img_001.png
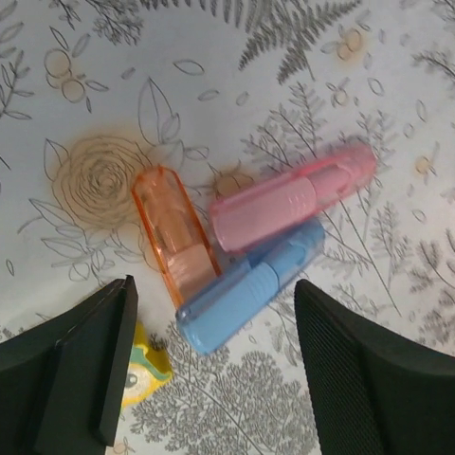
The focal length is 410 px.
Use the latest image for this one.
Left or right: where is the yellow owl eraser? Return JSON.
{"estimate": "left"}
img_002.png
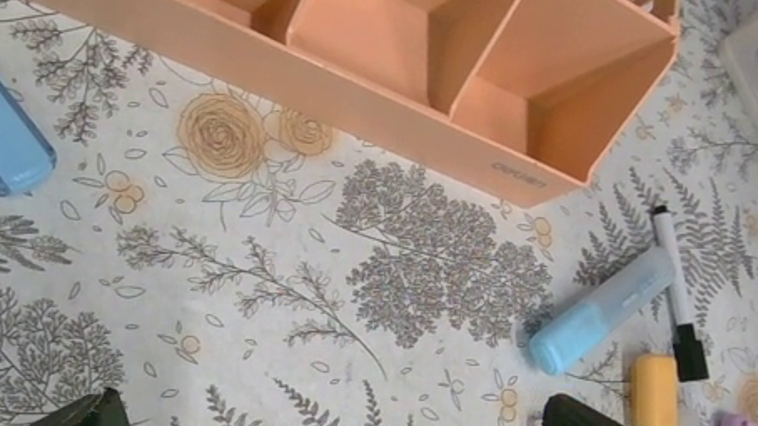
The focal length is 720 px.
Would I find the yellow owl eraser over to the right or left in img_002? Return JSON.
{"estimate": "right"}
